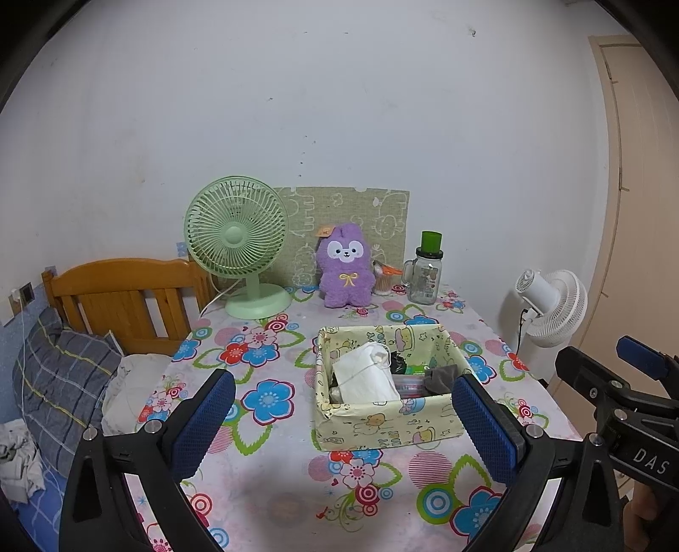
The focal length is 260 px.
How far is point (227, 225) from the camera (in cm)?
44.0
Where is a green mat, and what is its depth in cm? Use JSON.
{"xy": [357, 221], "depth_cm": 69.4}
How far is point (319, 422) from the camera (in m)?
0.253
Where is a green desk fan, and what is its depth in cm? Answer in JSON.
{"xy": [238, 251], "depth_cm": 46.8}
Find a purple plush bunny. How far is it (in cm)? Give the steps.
Location: (345, 268)
Endpoints: (320, 268), (371, 263)
Size in the image = sqrt((371 - 320)^2 + (268 - 263)^2) = 51 px
Physical size: about 12.5 cm
Distance from the camera = focal length * physical size / size in the image = 260 * 12.5 / 51 = 63.7 cm
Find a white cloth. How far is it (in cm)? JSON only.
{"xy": [367, 376], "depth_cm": 28.6}
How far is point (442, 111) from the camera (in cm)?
56.7
